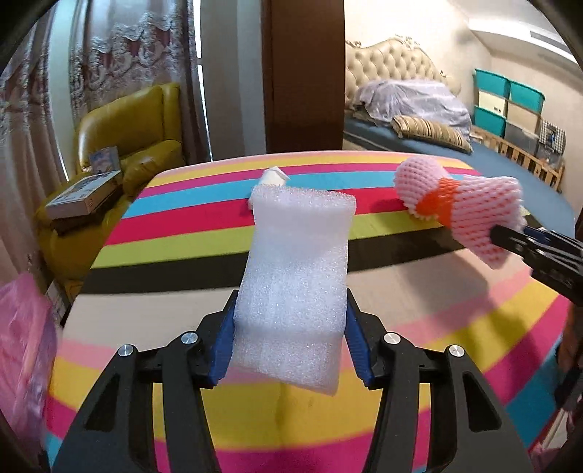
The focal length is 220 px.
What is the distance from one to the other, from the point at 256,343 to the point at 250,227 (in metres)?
0.170

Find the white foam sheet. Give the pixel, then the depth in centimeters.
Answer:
(295, 291), 10.1 centimeters

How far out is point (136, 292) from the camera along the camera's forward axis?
0.174 meters

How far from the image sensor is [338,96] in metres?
0.626

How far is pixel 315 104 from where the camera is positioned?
2.041 ft

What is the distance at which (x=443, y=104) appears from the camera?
132.6cm

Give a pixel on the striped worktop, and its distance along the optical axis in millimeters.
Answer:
[424, 409], 94 millimeters

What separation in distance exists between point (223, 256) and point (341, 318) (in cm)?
14.7

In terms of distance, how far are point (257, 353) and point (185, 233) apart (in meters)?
0.198

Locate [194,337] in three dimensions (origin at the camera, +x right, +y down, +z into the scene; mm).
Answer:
(-37, 36, 72)

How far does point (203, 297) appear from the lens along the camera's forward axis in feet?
0.572

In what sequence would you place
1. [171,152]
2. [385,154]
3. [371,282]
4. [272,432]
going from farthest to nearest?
[171,152]
[385,154]
[371,282]
[272,432]

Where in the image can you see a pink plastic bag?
(21, 346)

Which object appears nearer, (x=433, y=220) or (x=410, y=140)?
(x=433, y=220)

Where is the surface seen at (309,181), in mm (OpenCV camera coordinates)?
(25, -90, 333)

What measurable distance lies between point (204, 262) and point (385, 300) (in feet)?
0.548

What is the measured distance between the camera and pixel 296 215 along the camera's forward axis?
0.108 metres

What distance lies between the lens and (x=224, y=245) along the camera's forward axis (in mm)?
225

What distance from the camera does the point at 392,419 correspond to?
0.133 feet

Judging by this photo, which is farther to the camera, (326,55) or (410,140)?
(410,140)
